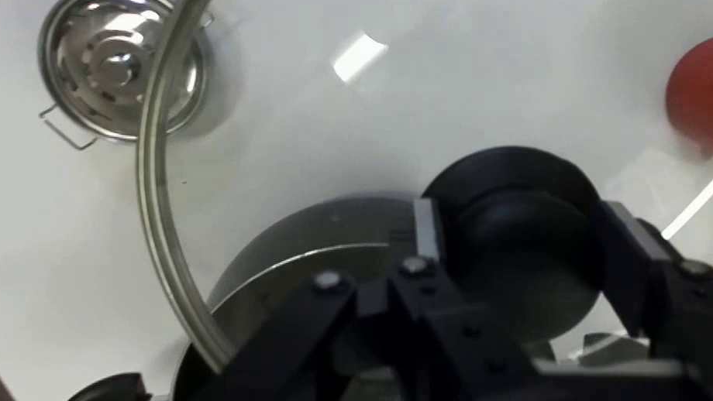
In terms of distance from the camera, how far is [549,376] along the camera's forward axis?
0.10 metres

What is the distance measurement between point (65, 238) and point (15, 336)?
99 millimetres

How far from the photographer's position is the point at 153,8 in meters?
0.35

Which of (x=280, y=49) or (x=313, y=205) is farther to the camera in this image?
(x=313, y=205)

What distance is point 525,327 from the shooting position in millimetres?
153

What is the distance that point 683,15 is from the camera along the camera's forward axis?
384 millimetres

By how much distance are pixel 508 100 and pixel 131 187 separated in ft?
0.93

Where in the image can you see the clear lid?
[511, 95]

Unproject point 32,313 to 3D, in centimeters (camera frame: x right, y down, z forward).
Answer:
(-24.8, 8.6, 47.0)

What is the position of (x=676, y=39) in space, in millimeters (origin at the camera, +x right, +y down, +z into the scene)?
(233, -118, 390)

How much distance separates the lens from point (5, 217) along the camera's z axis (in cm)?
44.1

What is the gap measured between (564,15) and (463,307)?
13.49 inches

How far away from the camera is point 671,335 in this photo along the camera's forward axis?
0.10 meters

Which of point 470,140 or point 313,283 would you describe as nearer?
point 313,283

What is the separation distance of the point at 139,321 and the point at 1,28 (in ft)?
0.76

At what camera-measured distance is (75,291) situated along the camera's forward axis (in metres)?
0.46

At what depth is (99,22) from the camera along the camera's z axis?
1.148 ft

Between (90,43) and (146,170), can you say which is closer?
(146,170)
